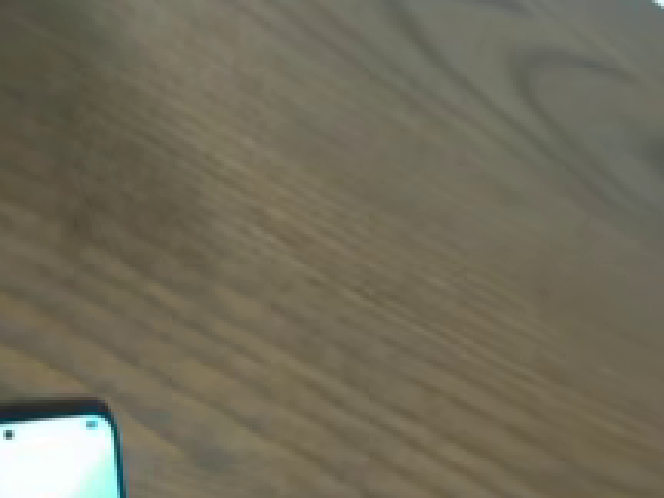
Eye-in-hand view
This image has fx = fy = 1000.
(1) Pixel (216,370) — depth? Tell me briefly.
Solution: 38.0 cm from the camera.
(2) Need the farther of pixel (342,379) and pixel (401,78) from the camera. Tell me briefly.
Solution: Pixel (401,78), by depth.
(3) Give me the direct distance from pixel (250,351) to pixel (305,164). Answer in a sentence.
Solution: My estimate is 8.8 cm.
(4) How long would a straight line from pixel (342,379) to pixel (401,78) be? Tell me briefly.
Solution: Approximately 15.1 cm.
